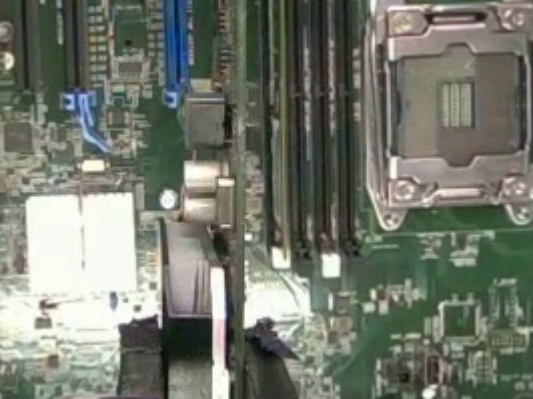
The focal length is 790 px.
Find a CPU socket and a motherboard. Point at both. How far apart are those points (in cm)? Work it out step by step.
CPU socket: pixel (455, 75), depth ≈ 32.5 cm
Motherboard: pixel (437, 127), depth ≈ 32.6 cm
Offset across the image ≈ 2.3 cm
Depth offset = 32.6 - 32.5 = 0.1 cm
Distance = √(offset across the image² + depth offset²) = √(2.3² + 0.1²) = 2.3 cm
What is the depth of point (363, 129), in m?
0.33
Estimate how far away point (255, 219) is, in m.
0.33
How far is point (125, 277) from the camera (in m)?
0.33
